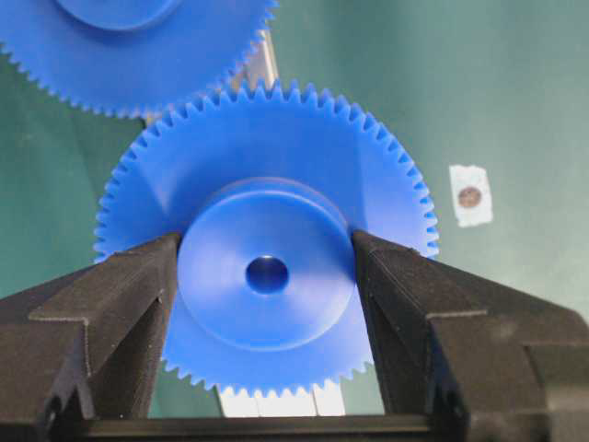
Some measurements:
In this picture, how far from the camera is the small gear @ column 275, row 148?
16.5 cm
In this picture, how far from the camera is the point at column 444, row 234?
31.1 cm
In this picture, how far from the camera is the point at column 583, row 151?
29.2 cm
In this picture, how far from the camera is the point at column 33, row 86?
29.5 cm
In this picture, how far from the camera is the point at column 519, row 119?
28.9 cm
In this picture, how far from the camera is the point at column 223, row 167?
16.7 cm
